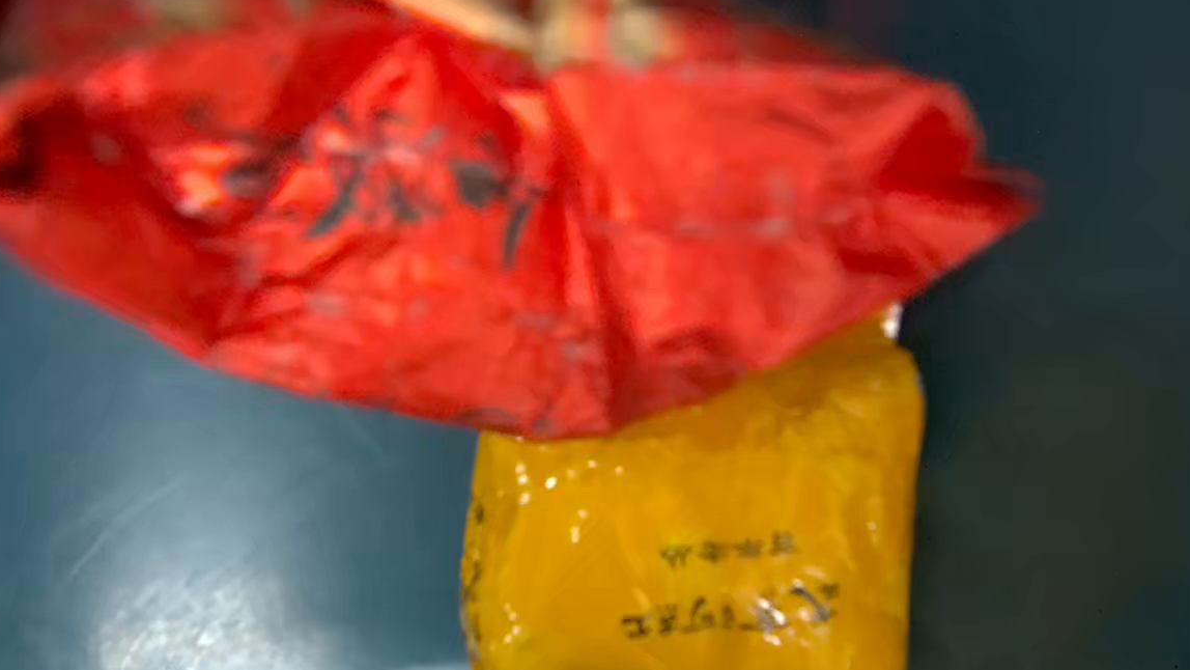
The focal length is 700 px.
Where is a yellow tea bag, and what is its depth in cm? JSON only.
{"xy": [697, 577], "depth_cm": 8.5}
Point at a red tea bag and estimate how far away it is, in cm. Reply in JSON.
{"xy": [426, 165], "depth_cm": 6.2}
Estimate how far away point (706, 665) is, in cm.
8.5
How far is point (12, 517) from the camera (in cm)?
9.3
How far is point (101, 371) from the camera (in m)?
0.09
